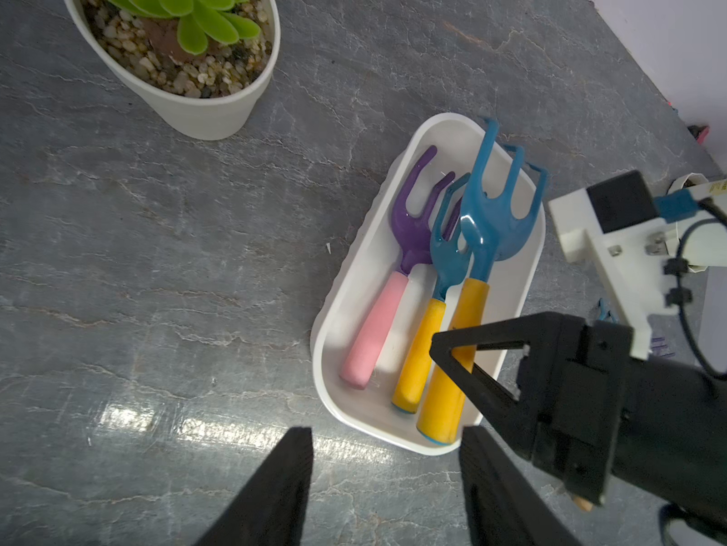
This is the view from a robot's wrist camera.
What distance separates the spot at column 410, row 274 from the spot at column 388, row 331, in inches? -> 2.4
Tell me by how much the spot at column 410, row 274 is farther from the camera than the spot at column 565, row 318. Use inches. -> 6.6
What's the z-distance of the spot at column 392, row 125 from the camera, in inches? -> 11.6
